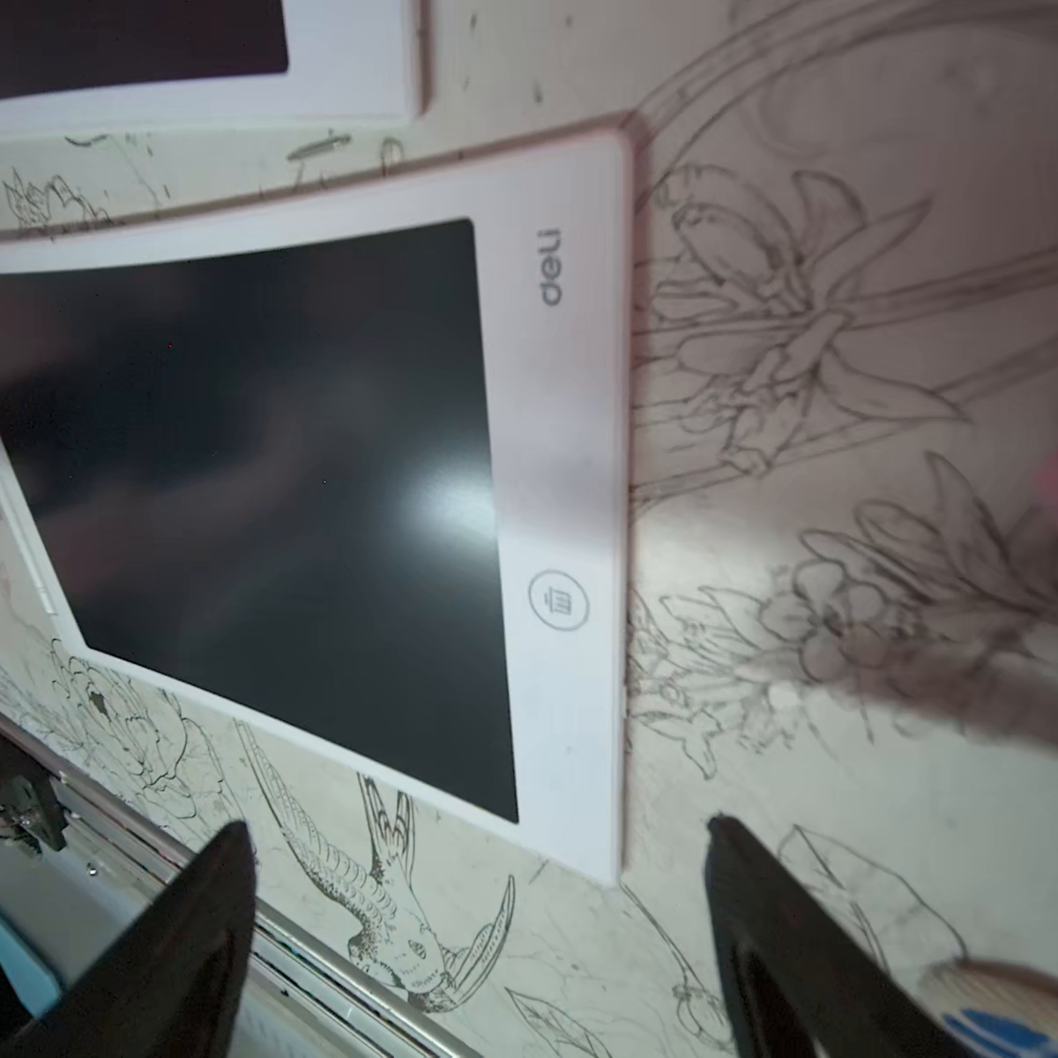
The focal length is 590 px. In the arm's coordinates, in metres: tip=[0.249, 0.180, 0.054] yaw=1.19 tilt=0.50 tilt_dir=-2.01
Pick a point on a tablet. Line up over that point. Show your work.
Tablet: pixel (295, 406)
Going straight down, the gripper lands at: (586, 676)
Error right in the image ~ -0.078 m
Error up in the image ~ 0.049 m
Image right, in the arm's axes = (cos(yaw), sin(yaw)) = (cos(1.19), sin(1.19)) = (0.372, 0.928)
Image up, in the arm's axes = (-sin(yaw), cos(yaw)) = (-0.928, 0.372)
Move = error right * image right + error up * image up = -0.078 * (0.372, 0.928) + 0.049 * (-0.928, 0.372) = (-0.074, -0.054) m
Target = tip + move = (0.249, 0.180) + (-0.074, -0.054) = (0.175, 0.126) m
Distance to move = sqrt((-0.074)**2 + (-0.054)**2) = 0.092 m
Lined up before moving (within 0.02 m)? 0.092 >= 0.02, so no
